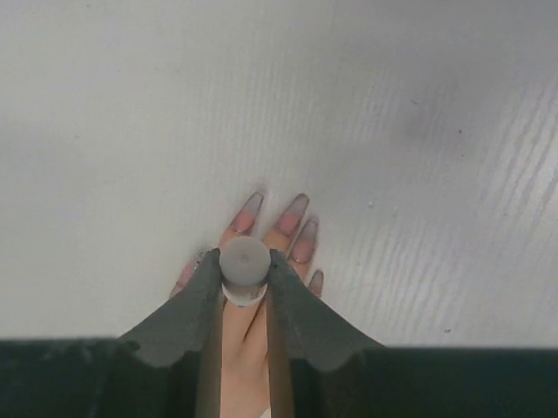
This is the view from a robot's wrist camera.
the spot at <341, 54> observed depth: 213 mm
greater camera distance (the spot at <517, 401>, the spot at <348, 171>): The spot at <348, 171>
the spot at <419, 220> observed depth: 222 mm
